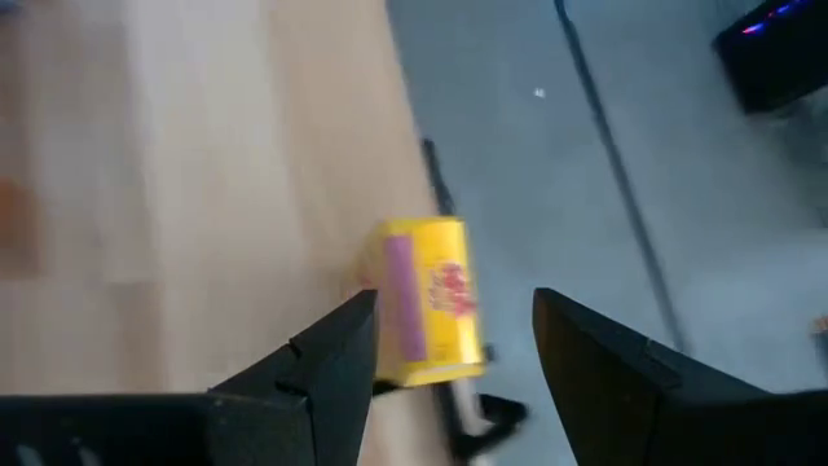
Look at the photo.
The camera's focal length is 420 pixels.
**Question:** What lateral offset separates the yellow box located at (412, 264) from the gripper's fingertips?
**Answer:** Left 1.6 centimeters

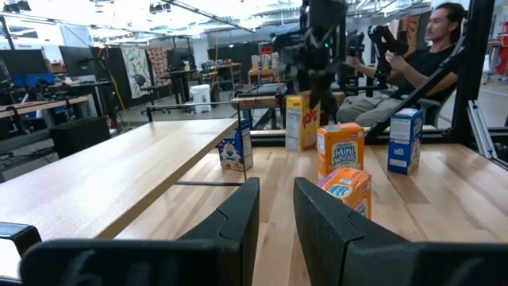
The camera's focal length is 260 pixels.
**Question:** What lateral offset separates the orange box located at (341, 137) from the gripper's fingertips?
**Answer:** Right 14.0 centimeters

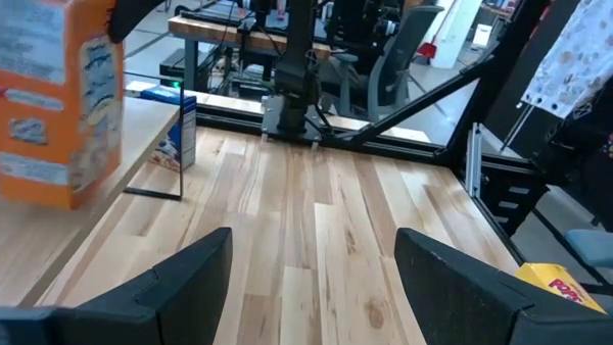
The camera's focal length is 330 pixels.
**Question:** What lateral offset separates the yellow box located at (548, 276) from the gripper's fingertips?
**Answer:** Right 22.8 centimeters

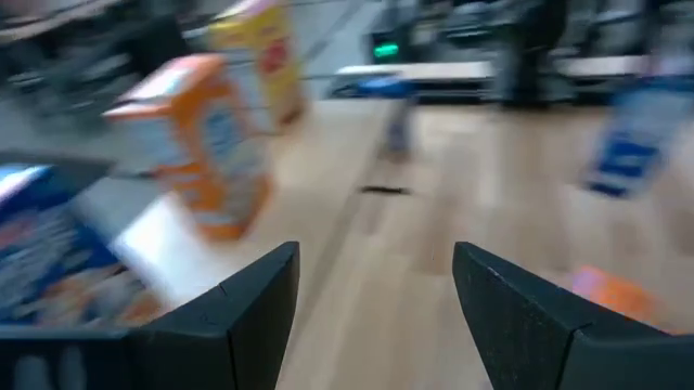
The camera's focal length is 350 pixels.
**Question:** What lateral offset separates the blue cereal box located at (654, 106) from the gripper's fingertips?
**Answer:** Right 24.4 centimeters

